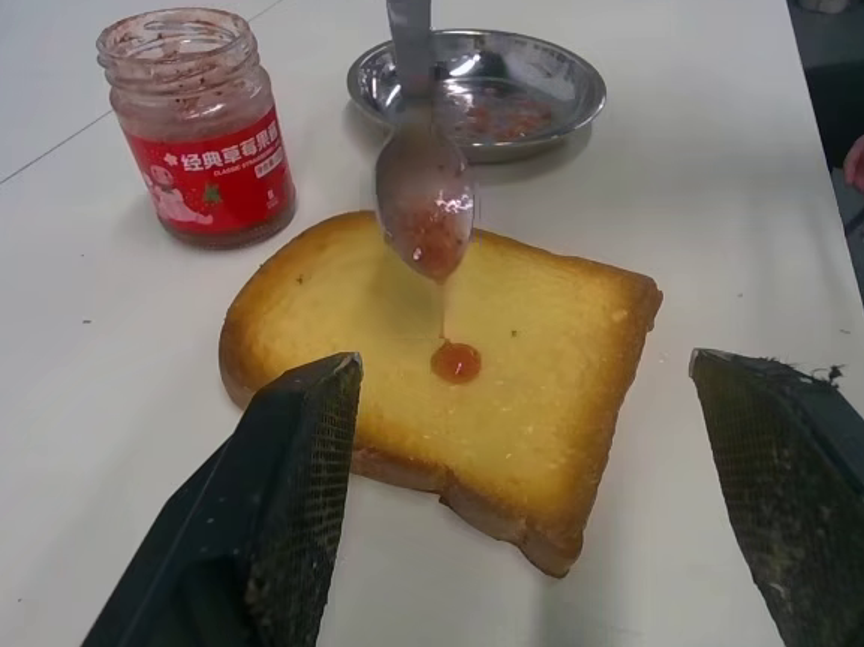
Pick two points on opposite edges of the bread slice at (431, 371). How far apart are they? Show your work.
Physical size ≈ 13.1 cm
Opposite edges: (232, 307), (612, 430)
Apparent size = sqrt((612 - 232)^2 + (430 - 307)^2) = 399 px
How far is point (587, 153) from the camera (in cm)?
31.2
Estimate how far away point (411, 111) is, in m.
0.157
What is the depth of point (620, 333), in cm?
19.8
